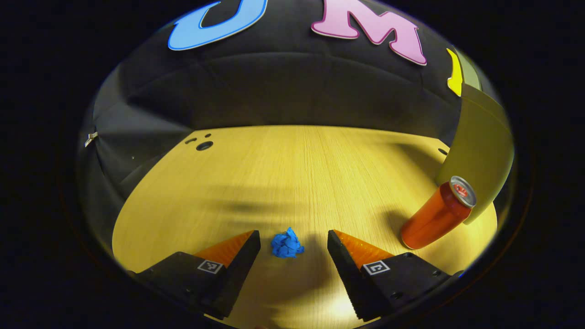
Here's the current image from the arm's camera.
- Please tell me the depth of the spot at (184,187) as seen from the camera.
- 0.235 meters
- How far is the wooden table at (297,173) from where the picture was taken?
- 0.277 meters
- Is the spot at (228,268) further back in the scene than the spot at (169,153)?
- no
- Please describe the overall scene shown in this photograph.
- A fisheye view shows a two-fingered gripper with orange and black jaws over a light wooden surface, with a small crumpled blue object between the fingers. A red drink can stands to the right, beside a yellowish-green object. Behind the surface is a dark backdrop bearing large colourful letters.
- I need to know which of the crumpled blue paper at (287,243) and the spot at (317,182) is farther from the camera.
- the spot at (317,182)
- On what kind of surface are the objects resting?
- A light wooden tabletop
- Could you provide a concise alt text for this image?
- A robotic gripper reaches towards a crumpled blue object near a red can.
